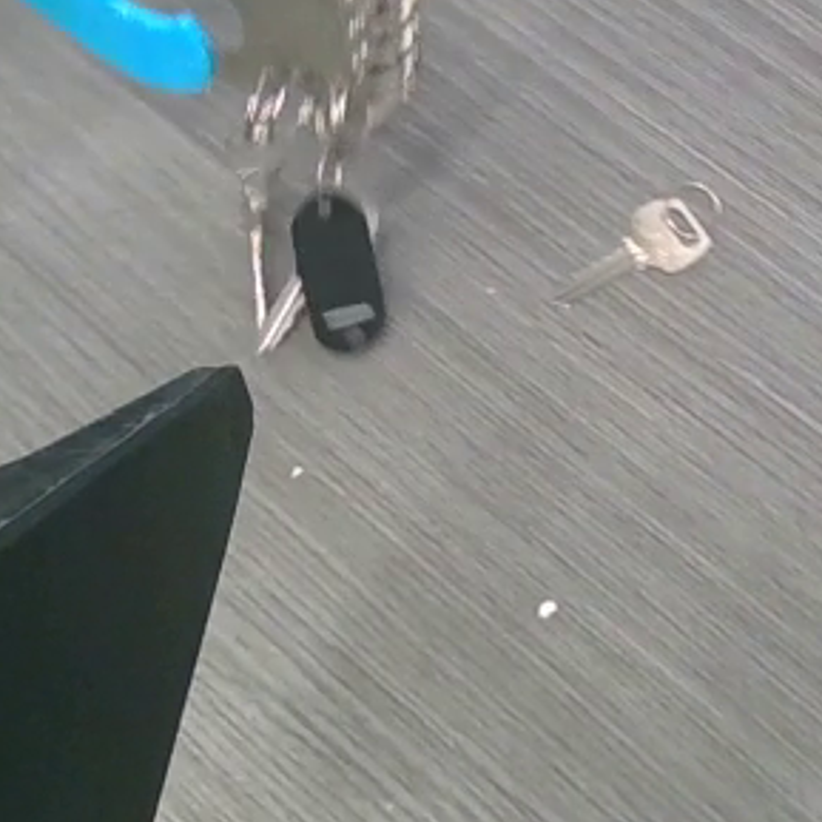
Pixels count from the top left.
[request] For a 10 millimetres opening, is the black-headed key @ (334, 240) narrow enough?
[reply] No.
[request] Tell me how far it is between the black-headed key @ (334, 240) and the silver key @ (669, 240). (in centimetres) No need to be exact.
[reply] 10 centimetres.
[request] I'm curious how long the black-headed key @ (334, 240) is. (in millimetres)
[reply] 46 millimetres.
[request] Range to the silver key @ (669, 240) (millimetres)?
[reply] 348 millimetres.
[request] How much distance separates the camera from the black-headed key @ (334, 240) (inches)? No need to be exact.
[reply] 13 inches.
